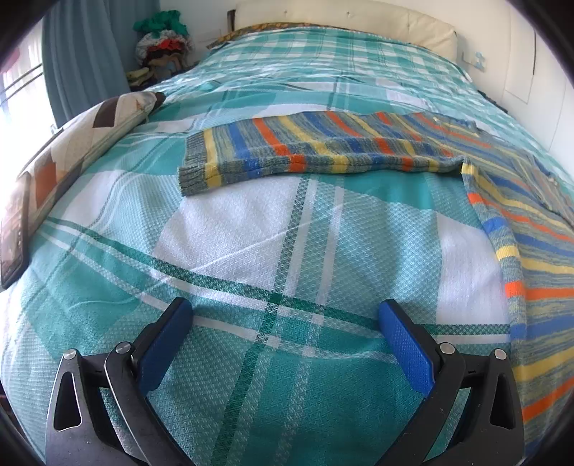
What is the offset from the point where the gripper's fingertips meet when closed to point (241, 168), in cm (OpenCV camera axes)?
(-2.9, -8.2, 1.3)

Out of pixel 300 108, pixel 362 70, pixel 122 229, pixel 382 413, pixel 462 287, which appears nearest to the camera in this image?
pixel 382 413

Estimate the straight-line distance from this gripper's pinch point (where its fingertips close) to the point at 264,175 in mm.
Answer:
80

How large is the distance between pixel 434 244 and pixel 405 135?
6.01 inches

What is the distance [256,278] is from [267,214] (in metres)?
0.039

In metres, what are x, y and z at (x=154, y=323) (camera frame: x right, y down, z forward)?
(-0.052, 0.034, 0.073)

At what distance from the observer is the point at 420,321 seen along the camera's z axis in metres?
0.080

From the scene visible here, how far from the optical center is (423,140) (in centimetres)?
19.1

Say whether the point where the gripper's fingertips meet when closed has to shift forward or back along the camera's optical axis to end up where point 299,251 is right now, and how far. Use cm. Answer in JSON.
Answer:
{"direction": "back", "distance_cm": 2.5}

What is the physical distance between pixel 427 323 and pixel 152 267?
141 mm

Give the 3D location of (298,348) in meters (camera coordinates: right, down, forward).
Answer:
(0.006, 0.044, 0.081)

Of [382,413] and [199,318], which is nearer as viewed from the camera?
[382,413]

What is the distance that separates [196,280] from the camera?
99 mm

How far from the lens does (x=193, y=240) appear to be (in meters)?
0.114

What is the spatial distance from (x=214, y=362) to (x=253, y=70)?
0.755 metres

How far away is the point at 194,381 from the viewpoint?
2.80 inches

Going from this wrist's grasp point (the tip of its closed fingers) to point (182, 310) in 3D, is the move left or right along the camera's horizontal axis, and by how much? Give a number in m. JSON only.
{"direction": "left", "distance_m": 0.044}

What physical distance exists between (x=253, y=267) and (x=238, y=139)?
13.6cm

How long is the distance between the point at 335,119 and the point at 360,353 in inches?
8.60

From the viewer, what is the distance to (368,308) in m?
0.087

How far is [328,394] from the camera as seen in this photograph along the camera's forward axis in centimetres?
6.9

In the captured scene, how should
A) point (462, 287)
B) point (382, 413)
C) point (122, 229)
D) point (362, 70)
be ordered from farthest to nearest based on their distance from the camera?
1. point (362, 70)
2. point (122, 229)
3. point (462, 287)
4. point (382, 413)

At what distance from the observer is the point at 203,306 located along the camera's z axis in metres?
0.093

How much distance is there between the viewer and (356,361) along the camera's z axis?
0.252 ft

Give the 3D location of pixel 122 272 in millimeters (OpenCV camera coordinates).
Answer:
(-95, 20, 104)

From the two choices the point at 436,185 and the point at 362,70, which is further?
the point at 362,70

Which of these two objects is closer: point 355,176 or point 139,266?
point 139,266
